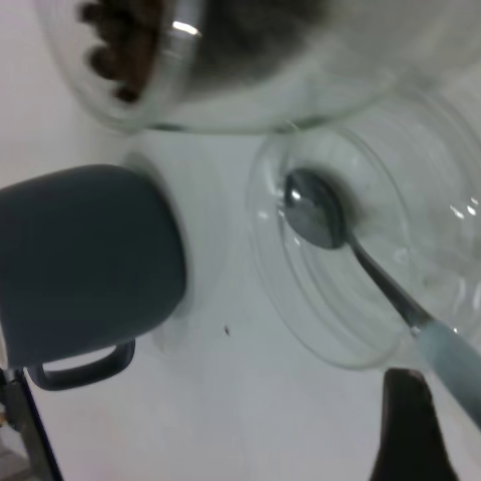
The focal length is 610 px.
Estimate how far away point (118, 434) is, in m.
0.508
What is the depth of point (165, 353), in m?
0.363
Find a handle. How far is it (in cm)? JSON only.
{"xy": [85, 375], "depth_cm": 33.9}
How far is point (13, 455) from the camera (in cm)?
262.4
